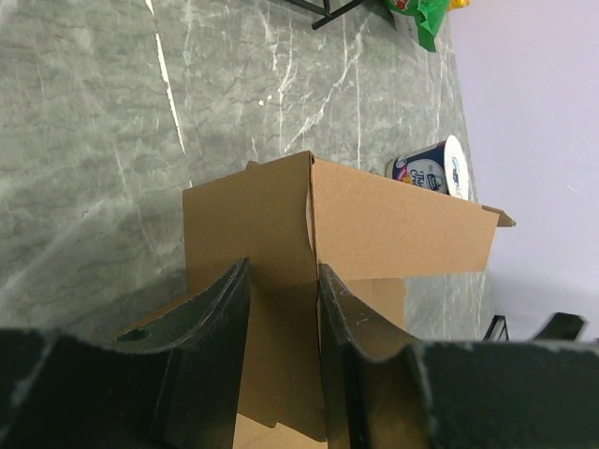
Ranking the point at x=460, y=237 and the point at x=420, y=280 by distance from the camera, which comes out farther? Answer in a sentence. Of the point at x=460, y=237 and the point at x=420, y=280, the one with the larger depth is the point at x=420, y=280.
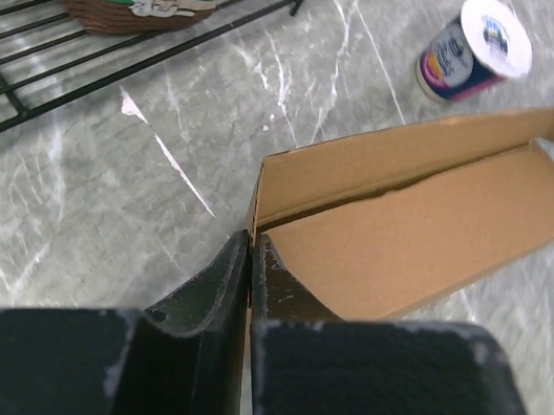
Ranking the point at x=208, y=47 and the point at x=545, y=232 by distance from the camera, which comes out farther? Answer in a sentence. Of the point at x=208, y=47 and the point at x=545, y=232, the one with the larger depth is the point at x=208, y=47.
